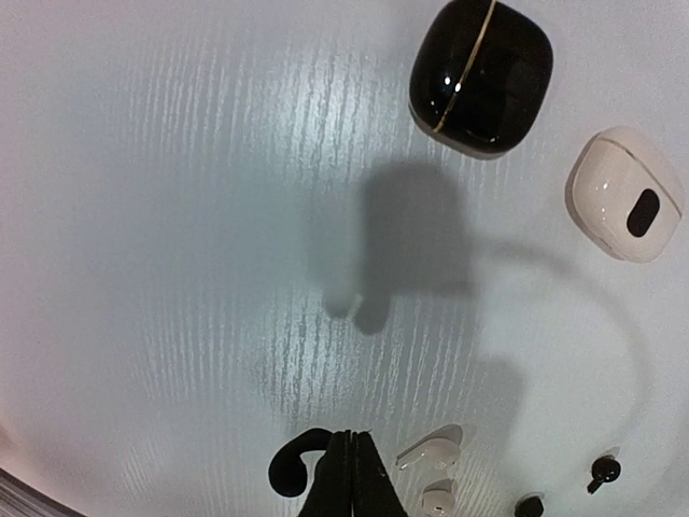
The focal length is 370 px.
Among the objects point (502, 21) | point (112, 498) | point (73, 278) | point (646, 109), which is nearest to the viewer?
point (502, 21)

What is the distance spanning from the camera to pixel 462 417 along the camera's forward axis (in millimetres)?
153

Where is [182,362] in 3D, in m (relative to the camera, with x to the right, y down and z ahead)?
(-0.075, 0.048, 0.153)

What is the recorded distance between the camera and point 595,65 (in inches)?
4.42

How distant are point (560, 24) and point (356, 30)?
0.273ft

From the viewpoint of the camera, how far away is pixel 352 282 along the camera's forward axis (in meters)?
0.139

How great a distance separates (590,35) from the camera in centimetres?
10.9

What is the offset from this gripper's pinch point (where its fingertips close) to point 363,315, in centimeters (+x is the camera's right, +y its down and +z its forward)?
(0.5, -3.0, 4.9)

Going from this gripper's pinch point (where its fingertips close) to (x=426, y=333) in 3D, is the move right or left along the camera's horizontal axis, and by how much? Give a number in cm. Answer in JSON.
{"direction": "right", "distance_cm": 3.1}

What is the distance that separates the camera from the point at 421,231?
0.133 meters

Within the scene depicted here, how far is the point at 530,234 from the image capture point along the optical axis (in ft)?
0.431

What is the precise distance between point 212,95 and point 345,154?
5.6 centimetres

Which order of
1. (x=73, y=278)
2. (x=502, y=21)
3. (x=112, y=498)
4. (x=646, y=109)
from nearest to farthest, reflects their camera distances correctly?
(x=502, y=21) < (x=646, y=109) < (x=73, y=278) < (x=112, y=498)

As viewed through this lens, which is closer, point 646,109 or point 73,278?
point 646,109

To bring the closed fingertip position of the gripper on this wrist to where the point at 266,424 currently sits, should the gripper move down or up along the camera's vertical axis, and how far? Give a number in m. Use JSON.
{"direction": "down", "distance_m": 0.026}

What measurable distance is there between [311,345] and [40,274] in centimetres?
15.0

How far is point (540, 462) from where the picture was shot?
16.0cm

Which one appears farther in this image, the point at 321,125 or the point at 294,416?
the point at 294,416

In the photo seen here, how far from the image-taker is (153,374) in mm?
156

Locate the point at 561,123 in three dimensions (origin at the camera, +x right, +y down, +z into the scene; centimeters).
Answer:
(8.4, -5.2, 12.0)

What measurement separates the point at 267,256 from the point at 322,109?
0.192 ft

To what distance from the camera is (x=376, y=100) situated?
0.122m

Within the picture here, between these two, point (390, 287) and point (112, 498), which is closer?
point (390, 287)

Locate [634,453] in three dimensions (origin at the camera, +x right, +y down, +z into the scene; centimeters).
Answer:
(18.4, 12.5, 16.0)

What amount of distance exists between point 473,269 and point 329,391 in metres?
0.079

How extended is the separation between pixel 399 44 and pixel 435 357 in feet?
0.403

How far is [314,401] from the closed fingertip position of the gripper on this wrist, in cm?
6.3
